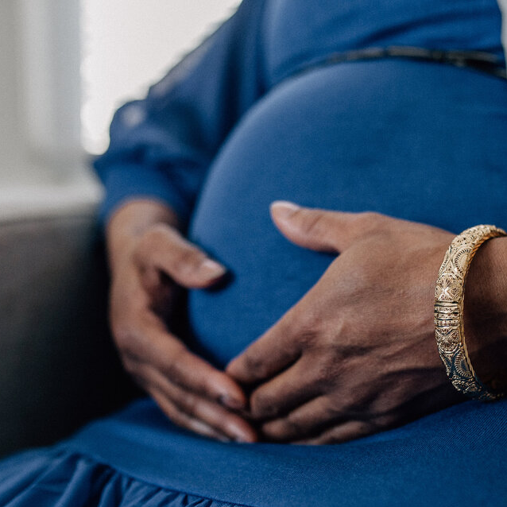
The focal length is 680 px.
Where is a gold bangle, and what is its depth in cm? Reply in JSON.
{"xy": [454, 311], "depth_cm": 25.8}
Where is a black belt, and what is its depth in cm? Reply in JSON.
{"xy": [479, 66], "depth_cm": 37.9}
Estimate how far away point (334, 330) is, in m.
0.29
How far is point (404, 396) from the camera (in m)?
0.29
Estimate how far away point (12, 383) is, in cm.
42.1
